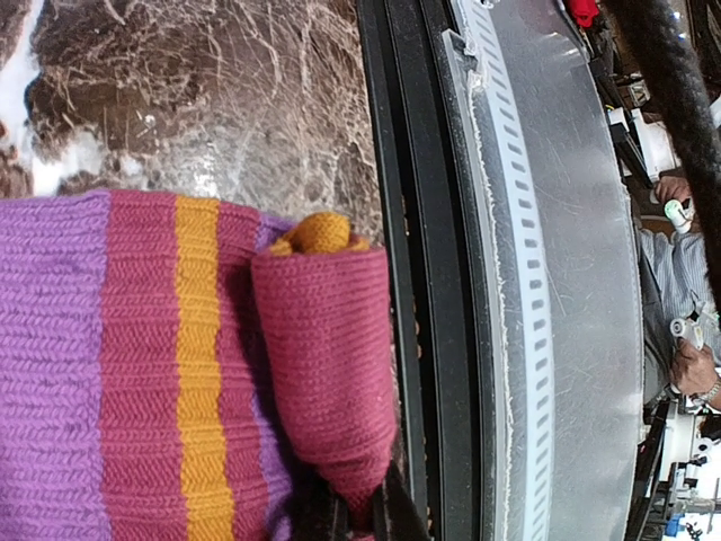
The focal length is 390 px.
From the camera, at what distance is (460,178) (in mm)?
161

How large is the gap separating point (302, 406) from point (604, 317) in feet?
1.031

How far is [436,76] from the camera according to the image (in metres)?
0.163

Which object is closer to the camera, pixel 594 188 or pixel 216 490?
pixel 216 490

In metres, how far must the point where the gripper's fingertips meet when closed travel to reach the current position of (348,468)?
0.020

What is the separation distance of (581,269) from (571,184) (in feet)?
0.223

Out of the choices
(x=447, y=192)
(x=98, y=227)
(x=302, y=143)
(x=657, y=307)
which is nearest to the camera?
(x=98, y=227)

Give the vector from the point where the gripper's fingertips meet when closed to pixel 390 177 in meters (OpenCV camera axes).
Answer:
(0.012, -0.085, 0.041)

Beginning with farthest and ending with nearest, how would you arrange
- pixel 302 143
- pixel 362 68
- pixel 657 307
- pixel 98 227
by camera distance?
1. pixel 657 307
2. pixel 362 68
3. pixel 302 143
4. pixel 98 227

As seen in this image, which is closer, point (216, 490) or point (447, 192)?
point (216, 490)

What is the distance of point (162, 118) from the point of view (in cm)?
8.2

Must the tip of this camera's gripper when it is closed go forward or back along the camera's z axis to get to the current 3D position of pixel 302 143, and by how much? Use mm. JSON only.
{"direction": "forward", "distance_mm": 19}

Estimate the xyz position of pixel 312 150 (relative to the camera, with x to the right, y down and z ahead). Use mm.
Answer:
(-11, -36, 111)

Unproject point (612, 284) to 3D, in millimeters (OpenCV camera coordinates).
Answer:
(257, 12, 321)

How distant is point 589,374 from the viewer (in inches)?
9.78

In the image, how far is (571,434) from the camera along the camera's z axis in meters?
0.217

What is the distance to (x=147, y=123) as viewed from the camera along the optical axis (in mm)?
80

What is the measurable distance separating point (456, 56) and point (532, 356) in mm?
159

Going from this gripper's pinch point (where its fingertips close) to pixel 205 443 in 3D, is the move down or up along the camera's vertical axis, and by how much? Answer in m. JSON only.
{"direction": "up", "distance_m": 0.019}

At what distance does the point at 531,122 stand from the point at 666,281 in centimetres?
74.1

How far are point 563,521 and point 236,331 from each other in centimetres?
27.7

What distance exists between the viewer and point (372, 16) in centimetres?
14.0

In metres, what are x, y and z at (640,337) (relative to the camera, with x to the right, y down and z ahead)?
(0.408, 0.092, 0.436)

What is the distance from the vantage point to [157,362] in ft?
0.207

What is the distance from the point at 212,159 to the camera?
0.090m

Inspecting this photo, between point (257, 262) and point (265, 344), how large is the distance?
0.065ft

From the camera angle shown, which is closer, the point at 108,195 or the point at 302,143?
the point at 108,195
